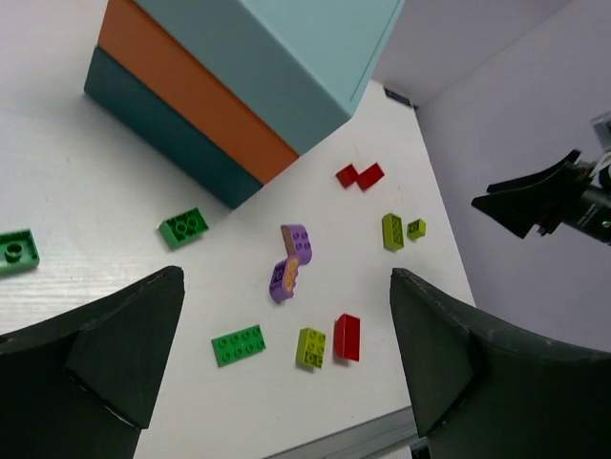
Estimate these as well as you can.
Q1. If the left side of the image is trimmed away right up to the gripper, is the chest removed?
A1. Yes

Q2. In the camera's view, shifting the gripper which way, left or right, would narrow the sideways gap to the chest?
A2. Left

